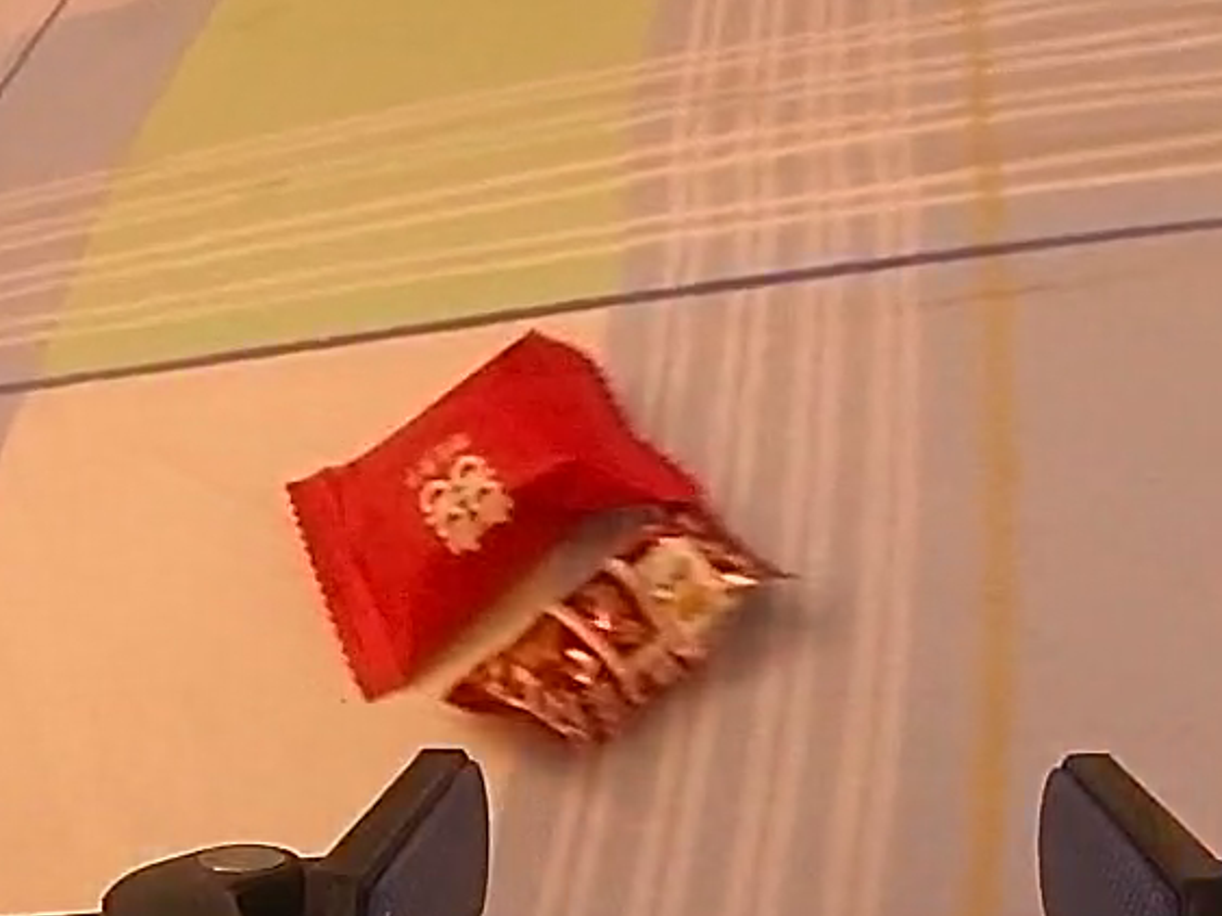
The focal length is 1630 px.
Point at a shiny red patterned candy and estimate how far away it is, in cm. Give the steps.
Position in the image: (443, 509)
Opposite edges: (323, 597), (621, 410)
Size in pixels = √((621 − 323)² + (597 − 410)²) = 352 px
Real size ≈ 6.1 cm
Depth = focal length × real size / size in pixels = 1630 × 6.1 / 352 = 28.2 cm
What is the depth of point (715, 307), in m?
0.31
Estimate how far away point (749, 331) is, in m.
0.30
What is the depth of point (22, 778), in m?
0.27
